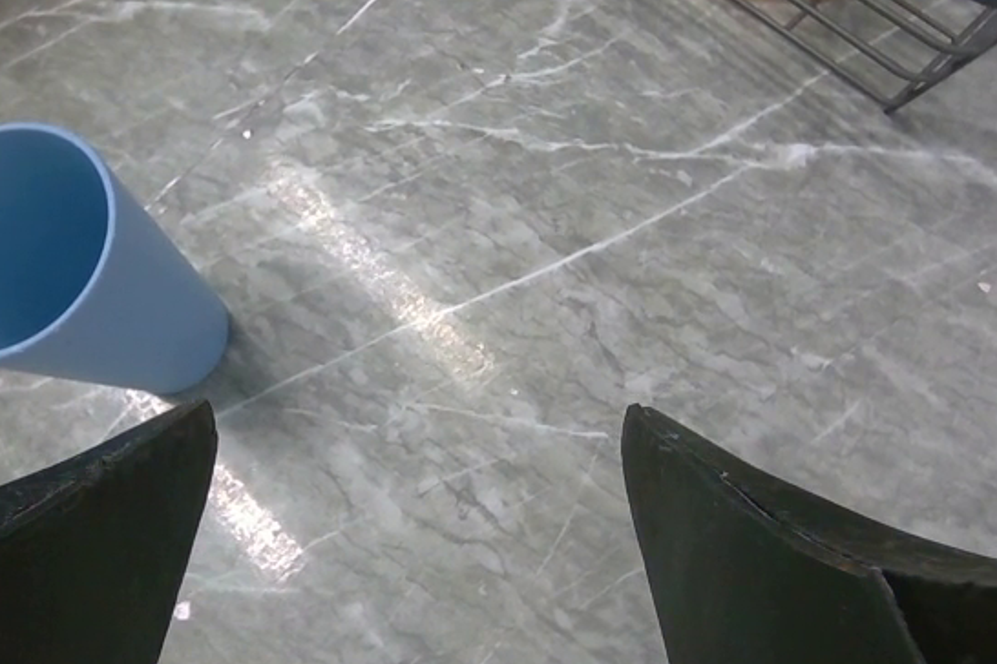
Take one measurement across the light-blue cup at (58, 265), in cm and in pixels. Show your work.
True size ≈ 8.2 cm
Edges: (42, 372), (79, 140)
Size in the image = √((79 - 42)² + (372 - 140)²) = 235 px
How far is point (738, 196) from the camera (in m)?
0.347
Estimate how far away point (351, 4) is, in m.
0.405
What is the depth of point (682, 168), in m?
0.355
